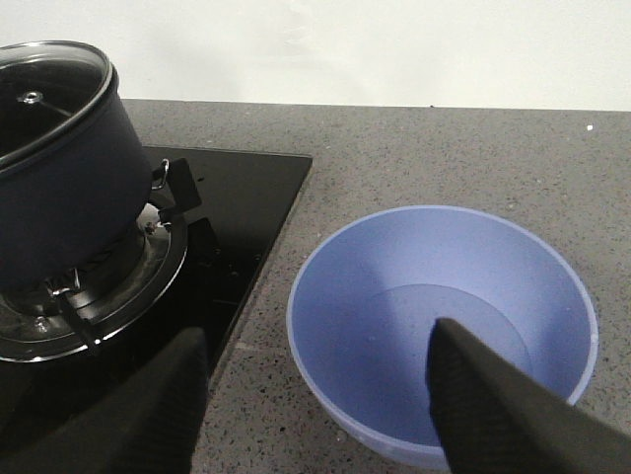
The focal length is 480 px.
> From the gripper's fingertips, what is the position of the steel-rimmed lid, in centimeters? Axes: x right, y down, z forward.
(-19.4, -14.1, 21.5)
